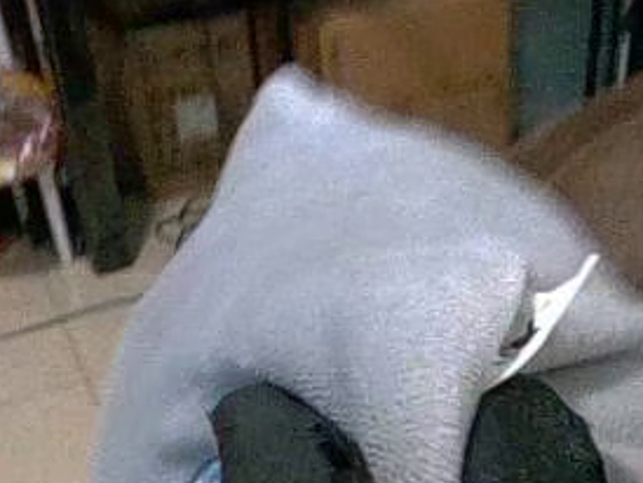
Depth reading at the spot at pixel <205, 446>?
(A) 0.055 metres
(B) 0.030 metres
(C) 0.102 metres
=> (C) 0.102 metres
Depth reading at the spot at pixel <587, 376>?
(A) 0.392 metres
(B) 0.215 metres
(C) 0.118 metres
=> (C) 0.118 metres
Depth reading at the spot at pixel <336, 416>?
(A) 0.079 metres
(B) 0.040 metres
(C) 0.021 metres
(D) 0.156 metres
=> (A) 0.079 metres
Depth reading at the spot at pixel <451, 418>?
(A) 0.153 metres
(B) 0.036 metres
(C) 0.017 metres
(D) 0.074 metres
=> (D) 0.074 metres
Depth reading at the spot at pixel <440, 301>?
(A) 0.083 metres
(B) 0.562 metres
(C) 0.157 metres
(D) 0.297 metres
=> (A) 0.083 metres
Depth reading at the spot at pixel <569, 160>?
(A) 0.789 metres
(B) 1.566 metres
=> (A) 0.789 metres
